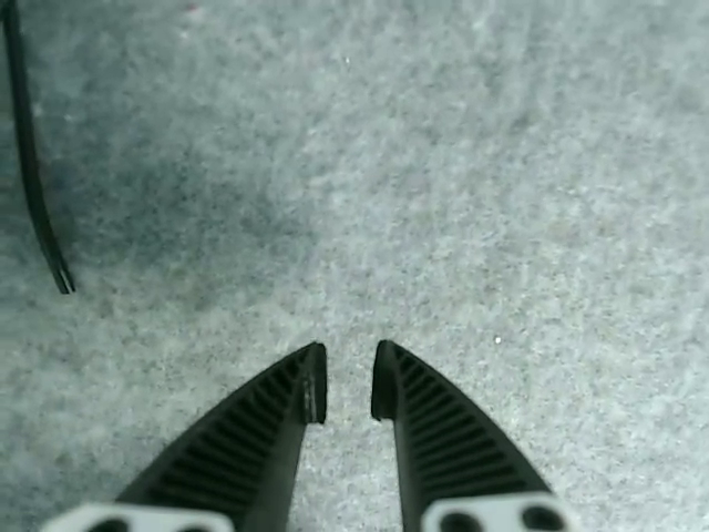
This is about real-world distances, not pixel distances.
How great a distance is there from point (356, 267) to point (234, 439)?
3.10 inches

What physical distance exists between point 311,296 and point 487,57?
0.092 m

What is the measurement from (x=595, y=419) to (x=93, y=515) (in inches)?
6.33

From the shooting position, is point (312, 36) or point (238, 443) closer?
point (238, 443)

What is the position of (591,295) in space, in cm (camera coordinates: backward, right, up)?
(-16.8, 7.4, -1.0)

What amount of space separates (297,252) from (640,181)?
11.2 centimetres

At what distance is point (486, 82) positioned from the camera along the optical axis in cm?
15.2

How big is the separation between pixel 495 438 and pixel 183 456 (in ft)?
0.182

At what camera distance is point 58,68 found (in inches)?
5.71

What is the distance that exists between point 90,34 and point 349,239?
0.095 m

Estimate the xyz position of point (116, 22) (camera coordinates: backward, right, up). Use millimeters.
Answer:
(-143, -72, 70)

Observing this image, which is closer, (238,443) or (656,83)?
(238,443)

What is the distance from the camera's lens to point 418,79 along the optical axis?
0.151 metres

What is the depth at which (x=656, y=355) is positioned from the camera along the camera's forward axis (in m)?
0.174

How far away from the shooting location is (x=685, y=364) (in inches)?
6.90

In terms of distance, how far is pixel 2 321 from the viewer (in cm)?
16.1

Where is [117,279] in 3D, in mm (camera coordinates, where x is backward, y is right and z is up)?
(-159, -80, -4)

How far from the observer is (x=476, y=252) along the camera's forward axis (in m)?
0.163

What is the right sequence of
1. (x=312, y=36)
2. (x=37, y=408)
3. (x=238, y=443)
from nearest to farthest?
(x=238, y=443)
(x=312, y=36)
(x=37, y=408)

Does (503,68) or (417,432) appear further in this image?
(503,68)

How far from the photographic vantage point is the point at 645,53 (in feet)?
0.502

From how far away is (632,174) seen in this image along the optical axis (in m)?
0.160

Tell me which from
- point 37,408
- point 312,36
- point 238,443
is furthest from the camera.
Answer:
point 37,408
